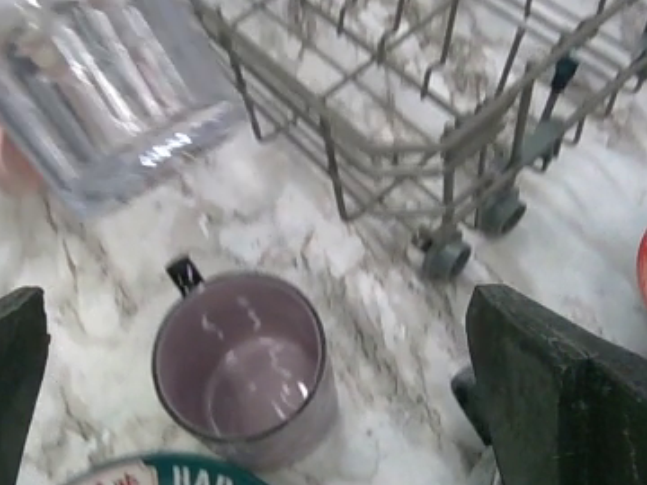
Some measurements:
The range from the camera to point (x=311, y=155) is 51 cm.
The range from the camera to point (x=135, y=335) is 46 cm.
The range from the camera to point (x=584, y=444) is 10 cm.
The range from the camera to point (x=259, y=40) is 57 cm.
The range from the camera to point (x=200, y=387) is 41 cm.
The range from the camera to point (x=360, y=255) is 47 cm.
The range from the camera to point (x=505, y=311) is 13 cm.
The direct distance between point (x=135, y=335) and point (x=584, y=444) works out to 40 cm.
